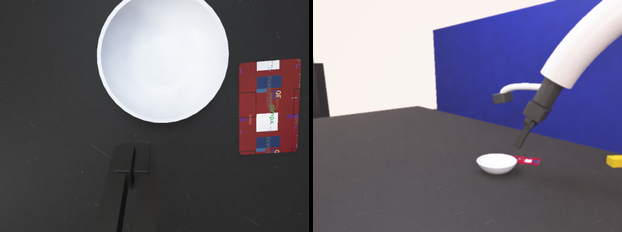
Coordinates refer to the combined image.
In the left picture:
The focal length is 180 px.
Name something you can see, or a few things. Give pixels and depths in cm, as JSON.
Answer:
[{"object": "card", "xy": [269, 106], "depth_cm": 17.1}, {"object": "bowl", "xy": [162, 57], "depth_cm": 16.4}]

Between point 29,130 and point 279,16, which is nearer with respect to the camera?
point 279,16

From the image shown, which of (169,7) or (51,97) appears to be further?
(51,97)

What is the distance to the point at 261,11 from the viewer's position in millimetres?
159

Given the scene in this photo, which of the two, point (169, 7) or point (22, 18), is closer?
point (169, 7)

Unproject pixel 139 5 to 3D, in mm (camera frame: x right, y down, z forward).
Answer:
(-12, -85, 142)

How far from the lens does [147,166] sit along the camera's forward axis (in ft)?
0.283

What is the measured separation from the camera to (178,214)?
192mm

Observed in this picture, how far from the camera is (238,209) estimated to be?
18.9cm

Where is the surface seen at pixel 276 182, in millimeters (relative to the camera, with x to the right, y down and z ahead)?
(121, 66, 183)

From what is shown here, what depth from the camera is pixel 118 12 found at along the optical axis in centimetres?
13.8

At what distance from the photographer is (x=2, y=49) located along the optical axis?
0.171m

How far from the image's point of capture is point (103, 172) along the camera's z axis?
187mm

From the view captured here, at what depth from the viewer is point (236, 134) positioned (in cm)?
17.7

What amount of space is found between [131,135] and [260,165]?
0.422ft

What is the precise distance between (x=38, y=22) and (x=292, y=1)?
0.730 feet

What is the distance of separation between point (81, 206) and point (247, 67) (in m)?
0.213

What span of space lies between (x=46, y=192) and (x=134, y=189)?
9.2 centimetres
